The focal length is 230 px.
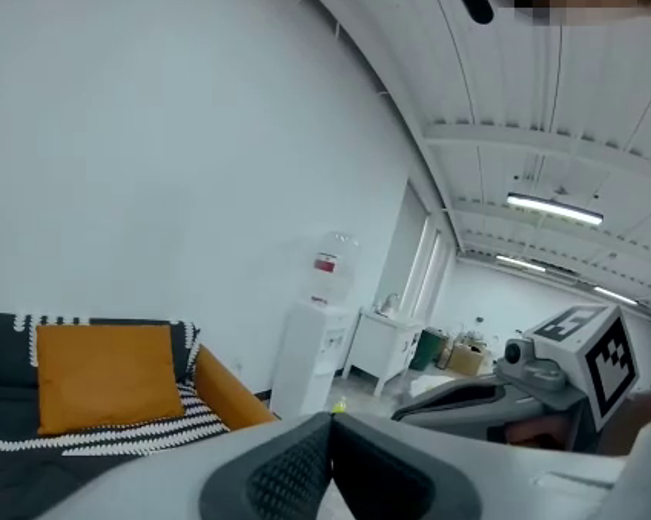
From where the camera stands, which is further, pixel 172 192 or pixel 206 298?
pixel 206 298

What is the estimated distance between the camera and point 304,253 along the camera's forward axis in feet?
5.33

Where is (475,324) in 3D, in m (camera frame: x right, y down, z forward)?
(3.203, 1.274, 4.256)

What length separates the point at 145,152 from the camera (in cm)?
83.7

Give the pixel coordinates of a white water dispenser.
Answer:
(309, 350)

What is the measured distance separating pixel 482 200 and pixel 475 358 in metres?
2.73

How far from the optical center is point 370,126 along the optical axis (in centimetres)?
196.2

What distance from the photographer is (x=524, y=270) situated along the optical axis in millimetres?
4005

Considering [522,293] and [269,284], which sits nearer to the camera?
[269,284]

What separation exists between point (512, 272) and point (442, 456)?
563.5 centimetres

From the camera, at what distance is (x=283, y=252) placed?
4.850 ft

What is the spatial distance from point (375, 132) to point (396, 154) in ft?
1.52

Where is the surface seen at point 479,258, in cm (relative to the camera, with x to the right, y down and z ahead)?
(336.6, -13.9, 454.3)

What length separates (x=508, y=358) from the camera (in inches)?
5.67

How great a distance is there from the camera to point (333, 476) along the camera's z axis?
3.12 inches

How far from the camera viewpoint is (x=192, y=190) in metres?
1.02

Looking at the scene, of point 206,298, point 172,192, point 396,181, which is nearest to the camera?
point 172,192

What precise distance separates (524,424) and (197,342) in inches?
50.02
